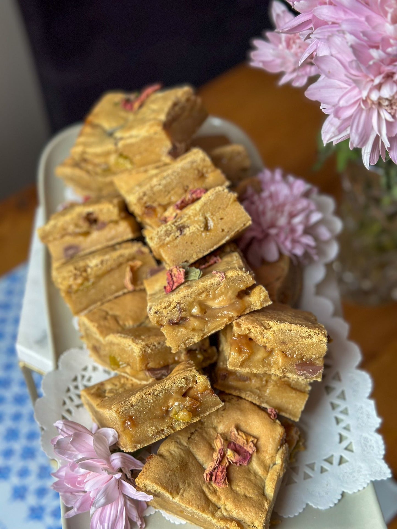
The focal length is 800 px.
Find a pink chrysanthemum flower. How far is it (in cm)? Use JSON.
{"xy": [282, 219], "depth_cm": 52.4}
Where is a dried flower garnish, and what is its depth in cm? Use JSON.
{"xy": [217, 465], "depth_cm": 42.9}
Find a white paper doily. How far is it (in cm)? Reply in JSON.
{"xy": [321, 420], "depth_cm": 46.9}
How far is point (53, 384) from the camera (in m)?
0.480
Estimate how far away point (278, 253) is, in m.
0.514
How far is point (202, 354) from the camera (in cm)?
46.0
